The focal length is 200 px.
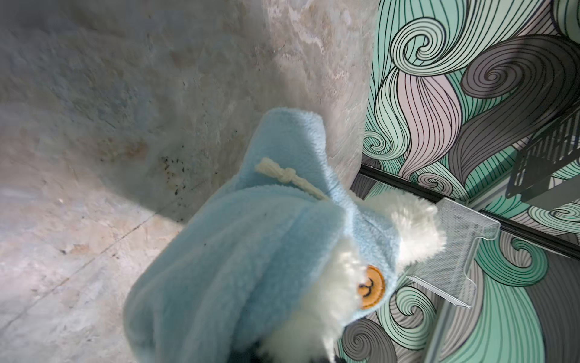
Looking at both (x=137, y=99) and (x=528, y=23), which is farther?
(x=528, y=23)

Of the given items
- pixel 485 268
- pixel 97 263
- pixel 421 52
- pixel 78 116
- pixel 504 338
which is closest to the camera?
pixel 78 116

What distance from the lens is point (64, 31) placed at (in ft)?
0.284

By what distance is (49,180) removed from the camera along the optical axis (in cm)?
9.9

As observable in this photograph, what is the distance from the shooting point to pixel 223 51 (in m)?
0.149

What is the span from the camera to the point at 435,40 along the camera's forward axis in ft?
1.331

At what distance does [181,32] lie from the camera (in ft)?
0.403

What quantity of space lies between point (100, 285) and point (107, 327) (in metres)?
0.040

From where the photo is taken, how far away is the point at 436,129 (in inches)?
22.17

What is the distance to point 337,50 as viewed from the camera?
0.298 metres

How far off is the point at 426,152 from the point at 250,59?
2.199ft

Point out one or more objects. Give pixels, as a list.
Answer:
- hoodie [235, 251]

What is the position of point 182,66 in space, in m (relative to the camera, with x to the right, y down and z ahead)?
(-0.066, -0.072, 0.130)

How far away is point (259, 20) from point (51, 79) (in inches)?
5.47

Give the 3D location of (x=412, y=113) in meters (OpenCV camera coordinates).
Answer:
(0.352, -0.189, 0.565)

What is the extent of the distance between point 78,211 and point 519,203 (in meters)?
0.942

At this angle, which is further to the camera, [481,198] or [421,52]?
[481,198]

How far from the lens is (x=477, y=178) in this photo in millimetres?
616
